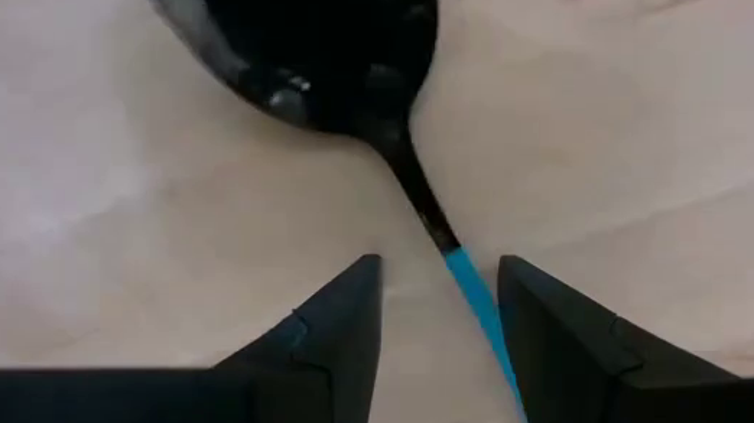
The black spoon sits 6.6cm from the gripper's fingertips.
